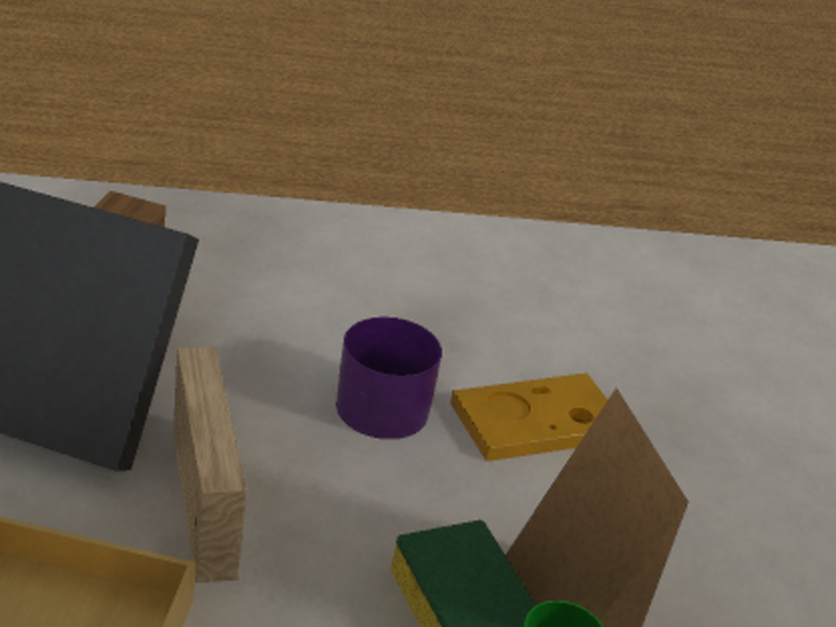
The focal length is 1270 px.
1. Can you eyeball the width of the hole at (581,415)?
1.8 cm
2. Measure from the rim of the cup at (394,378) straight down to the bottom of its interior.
5.3 cm
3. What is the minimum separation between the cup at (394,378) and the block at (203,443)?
9.3 cm
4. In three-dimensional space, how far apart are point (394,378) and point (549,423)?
12.6 cm
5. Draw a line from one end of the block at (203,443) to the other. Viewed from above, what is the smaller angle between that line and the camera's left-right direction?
75°
